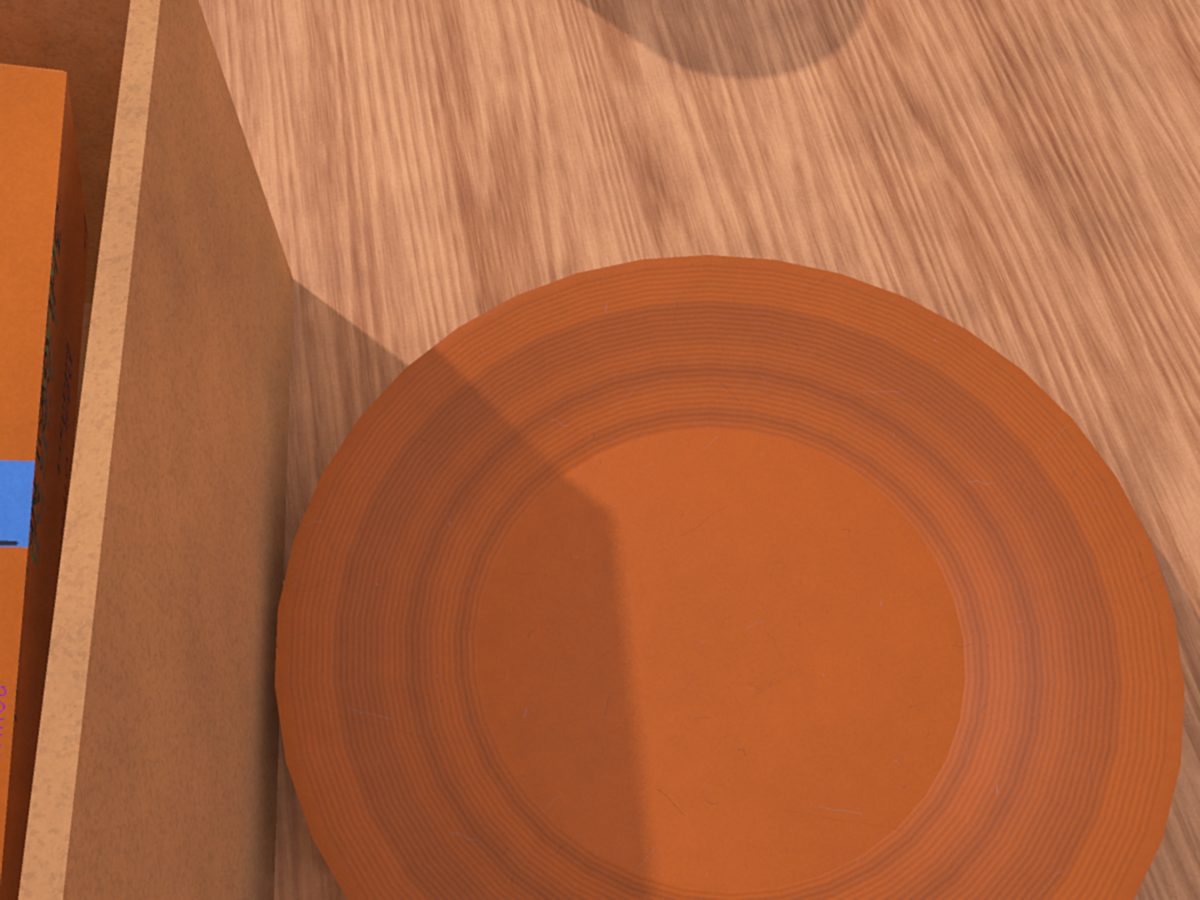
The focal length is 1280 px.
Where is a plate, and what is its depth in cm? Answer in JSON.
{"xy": [725, 611], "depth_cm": 30.8}
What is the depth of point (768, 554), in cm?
31.6
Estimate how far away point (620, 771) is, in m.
0.289
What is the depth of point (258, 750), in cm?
27.6
